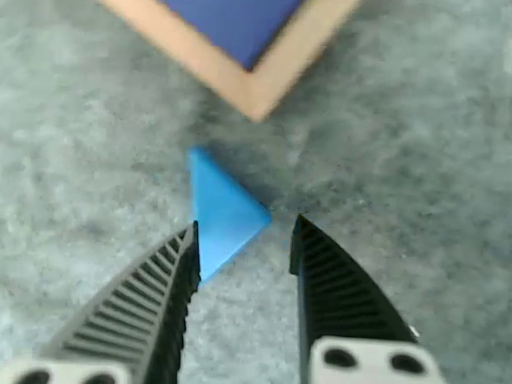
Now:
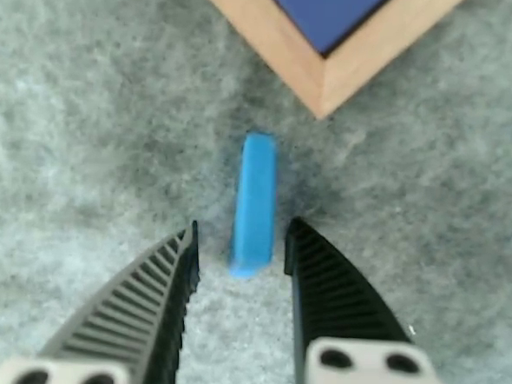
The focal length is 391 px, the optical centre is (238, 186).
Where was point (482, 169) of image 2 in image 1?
[435, 154]
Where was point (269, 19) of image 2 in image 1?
[201, 49]
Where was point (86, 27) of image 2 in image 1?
[80, 81]
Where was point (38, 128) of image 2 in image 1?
[53, 161]
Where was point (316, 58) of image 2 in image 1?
[242, 74]
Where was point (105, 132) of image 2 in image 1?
[103, 160]
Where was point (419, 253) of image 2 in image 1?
[397, 244]
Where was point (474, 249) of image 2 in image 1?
[453, 237]
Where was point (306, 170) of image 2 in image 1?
[266, 172]
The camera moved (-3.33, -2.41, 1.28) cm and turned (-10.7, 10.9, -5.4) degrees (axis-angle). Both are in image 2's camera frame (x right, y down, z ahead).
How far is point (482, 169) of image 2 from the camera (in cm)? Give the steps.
Same point in image 1: (435, 154)
Lens distortion: small
Without the rotation = (435, 154) rotated by (10.7, -10.9, 5.4) degrees = (358, 98)
Disparity in x = 358 − 482 = -124 px
Pixels from centre = 358 − 238 = 120 px
Depth = (focal length × move right − pixels from centre × move ahead) / disparity = (391 × (-3.33) − 120 × 1.28) / (-124) = (-1302.03 − 153.6) / (-124) = -1455.63 / (-124) = 11.7 cm
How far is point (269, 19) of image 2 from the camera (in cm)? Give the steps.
Same point in image 1: (201, 49)
Lens distortion: small
Without the rotation = (201, 49) rotated by (10.7, -10.9, 5.4) degrees = (135, -54)
Disparity in x = 135 − 269 = -134 px
Pixels from centre = 135 − 238 = -103 px
Depth = (focal length × move right − pixels from centre × move ahead) / disparity = (391 × (-3.33) − (-103) × 1.28) / (-134) = (-1302.03 − (-131.84)) / (-134) = -1170.19 / (-134) = 8.7 cm
